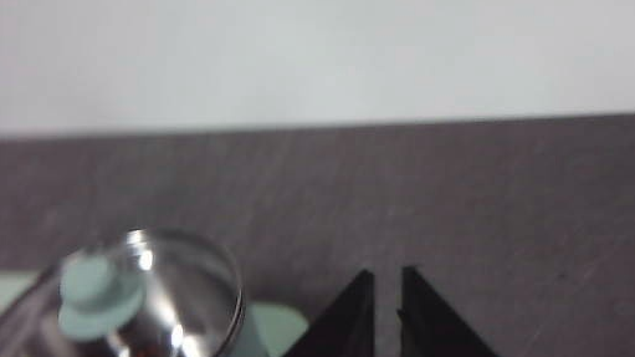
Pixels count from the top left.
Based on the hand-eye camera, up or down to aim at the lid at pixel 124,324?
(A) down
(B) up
(A) down
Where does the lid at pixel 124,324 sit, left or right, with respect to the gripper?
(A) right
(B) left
(B) left
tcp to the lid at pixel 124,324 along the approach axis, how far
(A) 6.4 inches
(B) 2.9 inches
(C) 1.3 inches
(A) 6.4 inches
